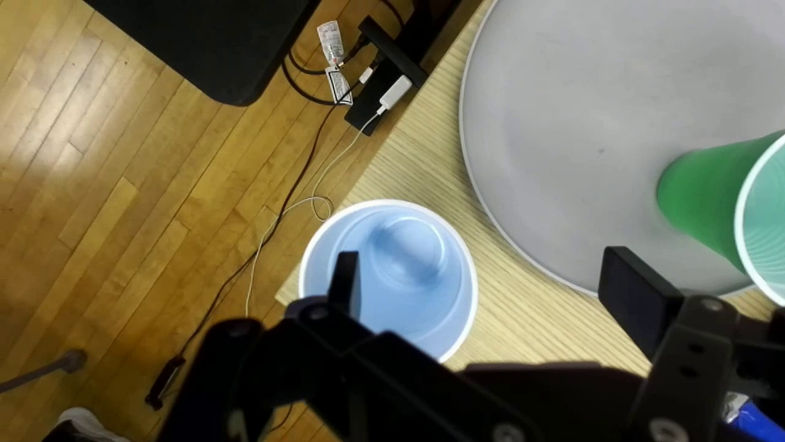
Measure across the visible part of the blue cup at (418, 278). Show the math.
True span ≈ 9.4 cm
Endpoints: (317, 231), (476, 305)
Span in the image = sqrt((476 - 317)^2 + (305 - 231)^2) = 175 px
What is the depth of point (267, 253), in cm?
112.0
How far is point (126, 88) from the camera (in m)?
1.136
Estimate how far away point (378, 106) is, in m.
0.956
